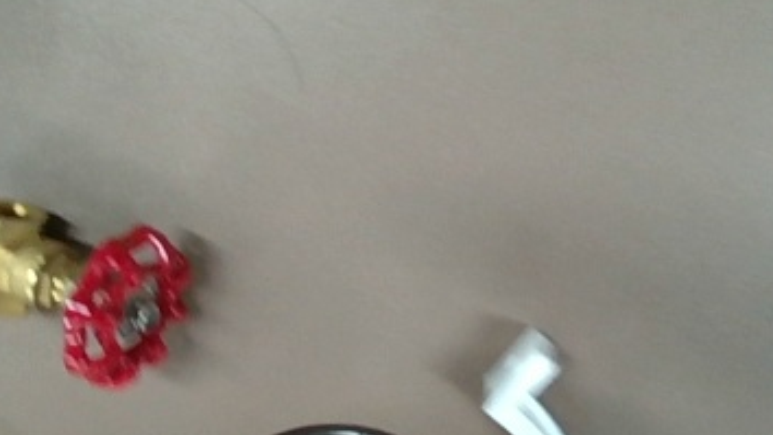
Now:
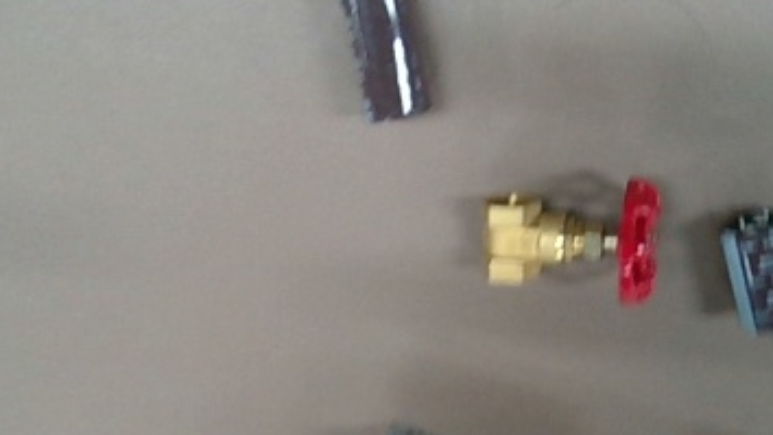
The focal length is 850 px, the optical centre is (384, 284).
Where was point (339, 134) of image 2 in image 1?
out of view
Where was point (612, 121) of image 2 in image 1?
[169, 151]
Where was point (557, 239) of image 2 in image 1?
[30, 276]
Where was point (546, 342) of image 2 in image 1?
[42, 408]
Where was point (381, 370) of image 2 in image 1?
out of view
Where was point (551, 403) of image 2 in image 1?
out of view
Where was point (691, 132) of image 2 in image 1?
[263, 196]
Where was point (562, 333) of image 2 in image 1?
[63, 402]
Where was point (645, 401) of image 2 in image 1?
out of view
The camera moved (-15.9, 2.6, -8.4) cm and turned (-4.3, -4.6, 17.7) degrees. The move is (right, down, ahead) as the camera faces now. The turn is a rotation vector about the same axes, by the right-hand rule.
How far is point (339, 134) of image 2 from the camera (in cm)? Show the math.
In image 1: out of view, so can't triangulate
Depth by eye ≈ 37.2 cm
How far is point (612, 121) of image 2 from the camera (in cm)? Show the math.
In image 1: (169, 151)
Lens distortion: small
Without the rotation = (169, 151) rotated by (4.3, 4.6, -17.7) degrees = (198, 150)
Disparity in x = 198 - 612 = -414 px
Pixels from centre = 198 - 384 = -186 px
Depth = (focal length * move right - pixels from centre * move ahead) / disparity = (850 * (-15.9) - (-186) * (-8.4)) / (-414) = (-13515 - 1562.4) / (-414) = -15077.4 / (-414) = 36.4 cm
